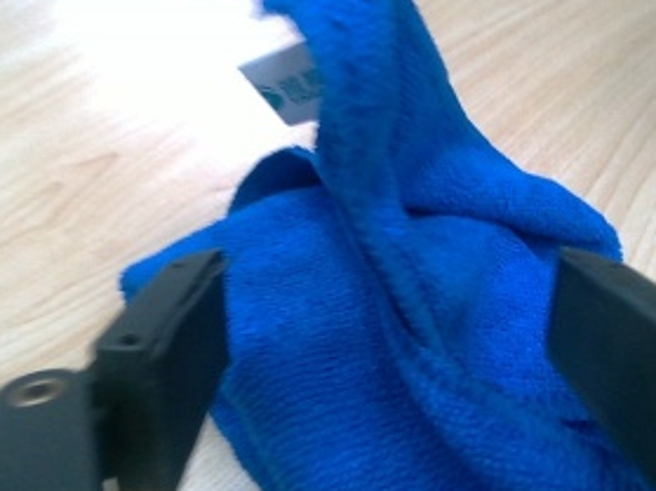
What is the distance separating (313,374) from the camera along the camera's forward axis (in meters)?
0.11

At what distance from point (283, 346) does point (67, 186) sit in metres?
0.14

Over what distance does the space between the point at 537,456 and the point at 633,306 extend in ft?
0.11

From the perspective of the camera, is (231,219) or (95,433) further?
(231,219)

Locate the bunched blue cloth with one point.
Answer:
(424,280)

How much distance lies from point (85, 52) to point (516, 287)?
250 mm

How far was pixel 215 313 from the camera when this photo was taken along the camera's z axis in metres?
0.09

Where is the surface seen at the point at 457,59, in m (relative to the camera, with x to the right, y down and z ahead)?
(0.063, -0.091, 0.249)

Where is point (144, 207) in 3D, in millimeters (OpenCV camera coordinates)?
(-71, -15, 199)

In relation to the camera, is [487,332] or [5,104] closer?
[487,332]

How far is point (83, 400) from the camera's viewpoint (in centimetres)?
6.2

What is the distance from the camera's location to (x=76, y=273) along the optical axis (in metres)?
0.18

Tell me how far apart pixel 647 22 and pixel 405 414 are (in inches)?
10.36

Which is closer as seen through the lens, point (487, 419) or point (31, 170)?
point (487, 419)

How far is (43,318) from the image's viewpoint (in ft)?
0.56

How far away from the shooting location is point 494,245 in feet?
0.47

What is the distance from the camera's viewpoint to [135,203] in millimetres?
201

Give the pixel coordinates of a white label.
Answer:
(290, 83)

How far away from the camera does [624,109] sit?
22.1 cm
